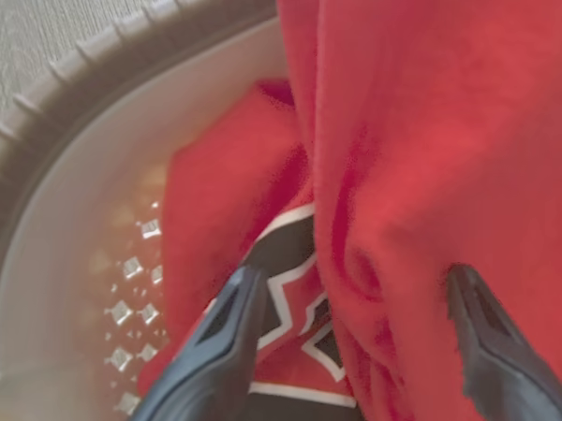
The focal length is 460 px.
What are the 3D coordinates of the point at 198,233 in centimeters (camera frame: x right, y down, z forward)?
(-2.1, 0.6, 12.7)

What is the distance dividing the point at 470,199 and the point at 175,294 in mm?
83

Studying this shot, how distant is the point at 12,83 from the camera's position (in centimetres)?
29.9

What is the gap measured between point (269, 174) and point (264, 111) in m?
0.016

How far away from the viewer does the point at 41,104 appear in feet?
0.337

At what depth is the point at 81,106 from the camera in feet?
0.350

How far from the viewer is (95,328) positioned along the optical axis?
129mm

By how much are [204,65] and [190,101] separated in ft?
0.033

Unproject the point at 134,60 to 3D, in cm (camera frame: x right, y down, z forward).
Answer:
(-3.0, -3.2, 10.5)

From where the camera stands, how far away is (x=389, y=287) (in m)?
0.093

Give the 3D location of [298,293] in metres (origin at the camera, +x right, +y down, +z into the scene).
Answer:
(0.004, 0.021, 0.116)

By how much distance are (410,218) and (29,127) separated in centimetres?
8.0

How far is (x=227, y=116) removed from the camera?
12.4 centimetres

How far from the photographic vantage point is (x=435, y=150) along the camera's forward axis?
92 mm

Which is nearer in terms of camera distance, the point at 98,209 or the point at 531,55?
the point at 531,55

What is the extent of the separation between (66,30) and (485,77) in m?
0.284

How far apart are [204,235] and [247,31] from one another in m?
0.053

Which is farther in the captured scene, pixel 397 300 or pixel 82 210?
pixel 82 210

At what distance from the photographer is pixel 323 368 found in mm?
127

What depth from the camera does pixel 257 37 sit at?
109 millimetres
